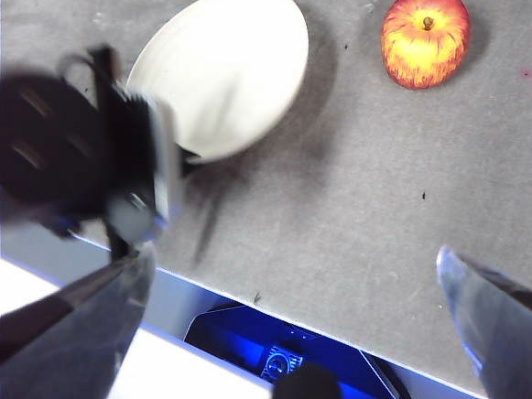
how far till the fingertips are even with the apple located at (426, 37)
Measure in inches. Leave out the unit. 8.2
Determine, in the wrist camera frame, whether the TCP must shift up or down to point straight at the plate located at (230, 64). up
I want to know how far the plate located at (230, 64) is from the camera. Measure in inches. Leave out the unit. 16.9
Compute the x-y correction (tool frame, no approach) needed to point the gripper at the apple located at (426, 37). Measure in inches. 3.7 right and 2.3 up
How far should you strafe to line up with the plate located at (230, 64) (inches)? 2.8 left
